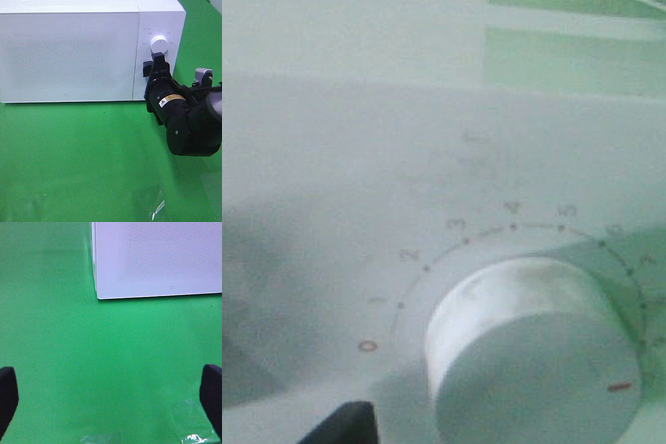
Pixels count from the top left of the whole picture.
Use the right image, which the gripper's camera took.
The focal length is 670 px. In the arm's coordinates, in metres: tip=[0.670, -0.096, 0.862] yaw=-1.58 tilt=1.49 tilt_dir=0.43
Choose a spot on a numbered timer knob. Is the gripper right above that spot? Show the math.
Numbered timer knob: pixel (531, 364)
Going straight down, the gripper lands at: (539, 441)
Offset right in the picture ≈ 0.019 m
Offset up in the picture ≈ 0.003 m
Picture right, in the arm's axes = (cos(yaw), sin(yaw)) = (cos(-1.58), sin(-1.58)) = (-0.009, -1.000)
Picture up, in the arm's axes = (-sin(yaw), cos(yaw)) = (1.000, -0.009)
Move = offset right * picture right + offset up * picture up = 0.019 * (-0.009, -1.000) + 0.003 * (1.000, -0.009) = (0.003, -0.019) m
Goal = tip + move = (0.670, -0.096) + (0.003, -0.019) = (0.673, -0.115) m
Length of the move = sqrt(0.003^2 + (-0.019)^2) = 0.019 m
Lined up (within 0.02 m)? 0.019 < 0.02, so yes
